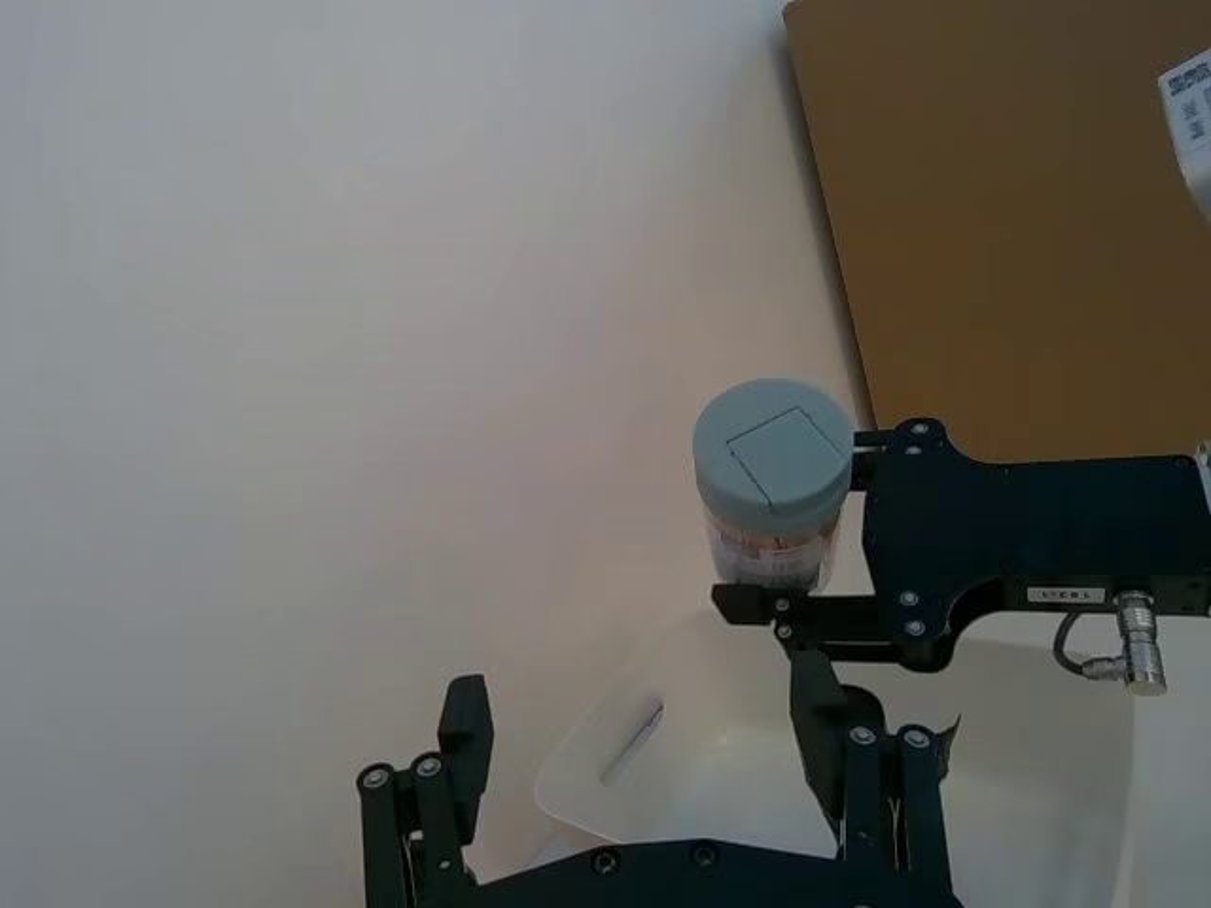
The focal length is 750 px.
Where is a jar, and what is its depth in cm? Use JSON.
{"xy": [771, 439], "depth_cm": 23.3}
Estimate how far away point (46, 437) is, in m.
0.345
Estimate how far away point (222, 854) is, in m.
0.398
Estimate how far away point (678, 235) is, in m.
0.663
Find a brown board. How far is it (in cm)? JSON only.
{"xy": [1024, 235], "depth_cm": 69.8}
